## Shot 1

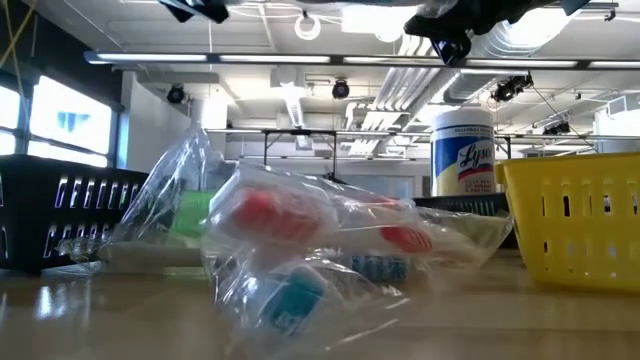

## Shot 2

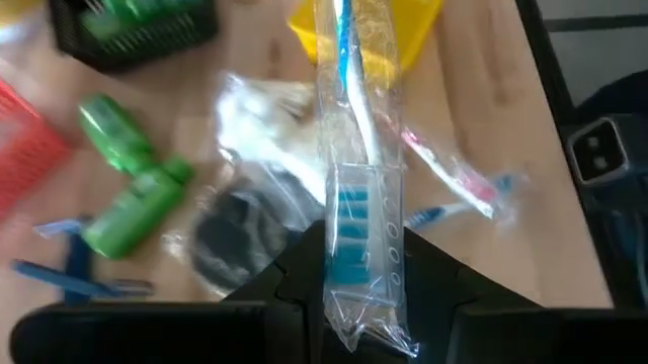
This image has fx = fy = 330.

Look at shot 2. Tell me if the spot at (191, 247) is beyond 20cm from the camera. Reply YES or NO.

YES

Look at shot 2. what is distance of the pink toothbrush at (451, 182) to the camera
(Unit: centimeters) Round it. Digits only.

28

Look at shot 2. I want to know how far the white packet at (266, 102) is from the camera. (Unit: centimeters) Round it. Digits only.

30

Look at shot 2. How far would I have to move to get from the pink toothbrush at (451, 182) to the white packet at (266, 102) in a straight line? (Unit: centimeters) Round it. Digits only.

18

